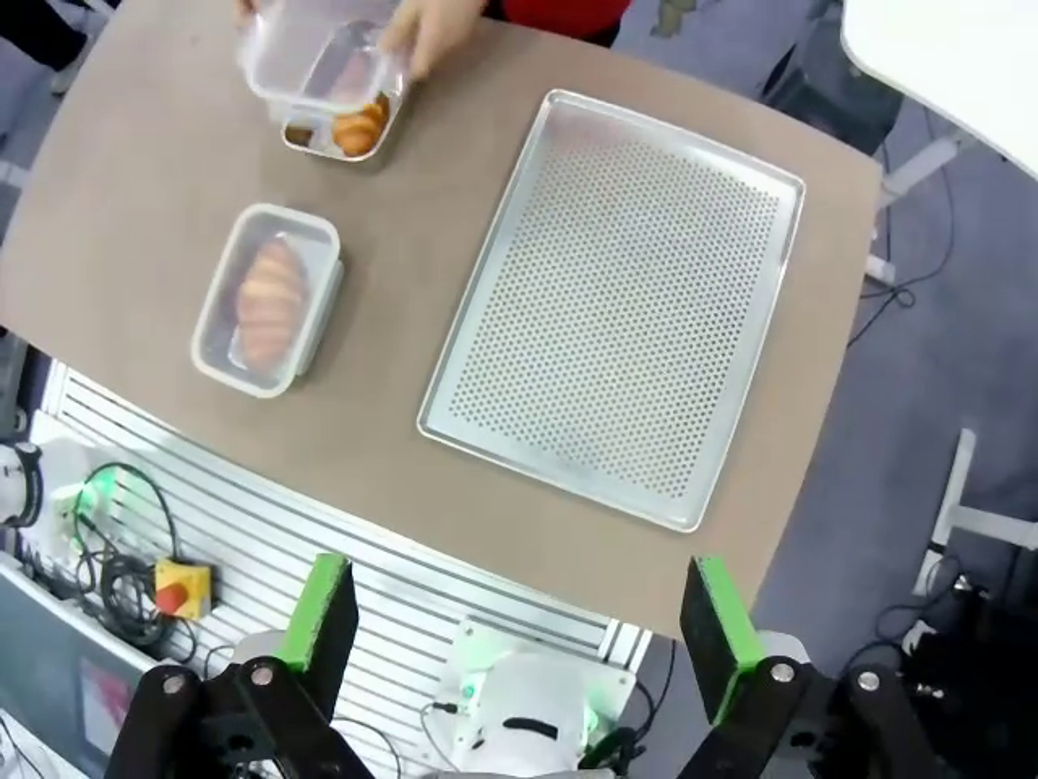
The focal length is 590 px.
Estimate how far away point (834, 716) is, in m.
0.08
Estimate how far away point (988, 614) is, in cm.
128.8
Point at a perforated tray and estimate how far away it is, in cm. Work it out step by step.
Location: (625, 310)
Edge pixels: (479, 255), (758, 360)
Size in pixels = sqrt((758 - 479)^2 + (360 - 255)^2) = 298 px
Physical size ≈ 31.1 cm
Depth = focal length * physical size / size in pixels = 590 * 31.1 / 298 = 61.6 cm
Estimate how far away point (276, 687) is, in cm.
8.4
